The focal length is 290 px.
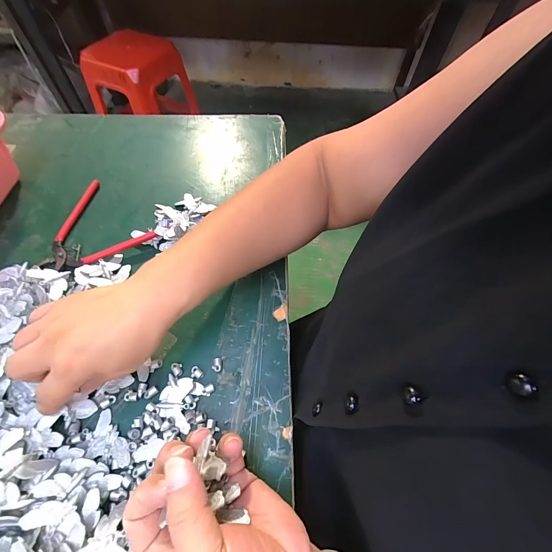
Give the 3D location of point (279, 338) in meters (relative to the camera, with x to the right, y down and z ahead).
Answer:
(0.003, 0.064, 0.297)

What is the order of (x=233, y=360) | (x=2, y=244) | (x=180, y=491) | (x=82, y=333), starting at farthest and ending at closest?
(x=2, y=244), (x=233, y=360), (x=82, y=333), (x=180, y=491)

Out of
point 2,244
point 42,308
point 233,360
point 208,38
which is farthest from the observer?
point 208,38

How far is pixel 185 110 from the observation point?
4.532ft

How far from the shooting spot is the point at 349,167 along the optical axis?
0.248m

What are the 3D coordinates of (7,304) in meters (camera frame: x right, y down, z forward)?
(-0.251, 0.027, 0.273)

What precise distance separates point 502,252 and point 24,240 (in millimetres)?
461

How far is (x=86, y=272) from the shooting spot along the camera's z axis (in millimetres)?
320

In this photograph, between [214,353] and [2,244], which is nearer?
[214,353]

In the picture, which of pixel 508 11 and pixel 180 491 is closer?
pixel 180 491

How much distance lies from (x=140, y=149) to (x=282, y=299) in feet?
1.060

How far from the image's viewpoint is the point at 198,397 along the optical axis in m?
0.265

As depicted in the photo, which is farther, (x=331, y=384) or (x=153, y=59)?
(x=153, y=59)

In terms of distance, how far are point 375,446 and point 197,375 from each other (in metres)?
0.167

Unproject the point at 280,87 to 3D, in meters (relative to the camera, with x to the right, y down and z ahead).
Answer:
(0.027, -1.232, 1.911)

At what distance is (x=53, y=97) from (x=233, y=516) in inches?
70.45

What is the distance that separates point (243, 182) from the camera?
411 millimetres

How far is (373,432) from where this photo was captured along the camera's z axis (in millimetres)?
164

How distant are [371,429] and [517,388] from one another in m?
0.075

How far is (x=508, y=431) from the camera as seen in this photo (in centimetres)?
12.5

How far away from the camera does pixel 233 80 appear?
6.071 feet

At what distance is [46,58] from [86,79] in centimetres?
18.7

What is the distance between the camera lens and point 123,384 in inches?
10.47
